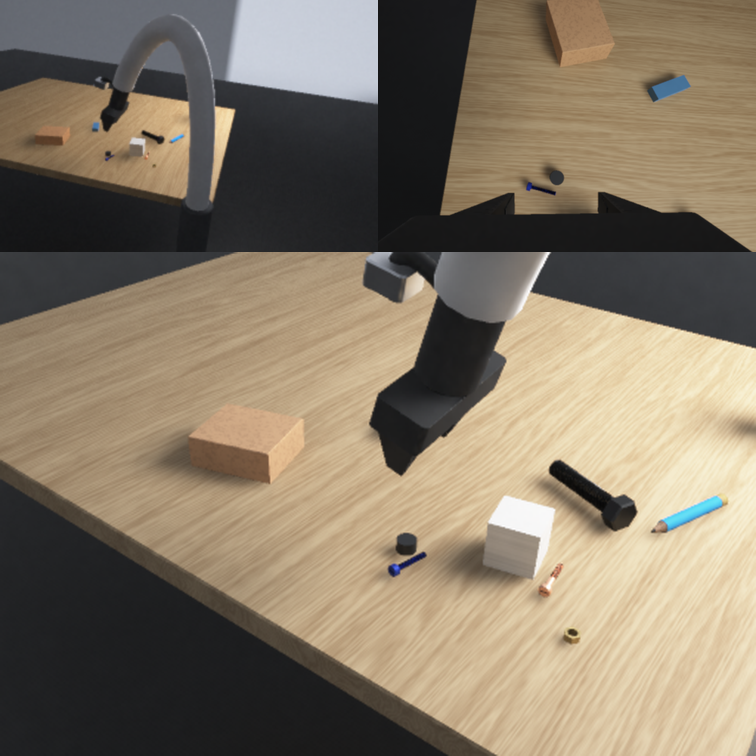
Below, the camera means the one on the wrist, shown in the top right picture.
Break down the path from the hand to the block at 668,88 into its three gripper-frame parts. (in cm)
right: 18.5 centimetres, then up: 10.9 centimetres, then forward: 16.0 centimetres
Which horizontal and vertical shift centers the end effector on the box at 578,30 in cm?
right: 3.5 centimetres, then up: 19.4 centimetres
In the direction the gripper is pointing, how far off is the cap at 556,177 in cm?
approx. 10.4 centimetres
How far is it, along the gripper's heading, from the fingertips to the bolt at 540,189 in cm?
approx. 10.3 centimetres
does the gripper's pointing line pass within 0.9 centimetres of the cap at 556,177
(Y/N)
N
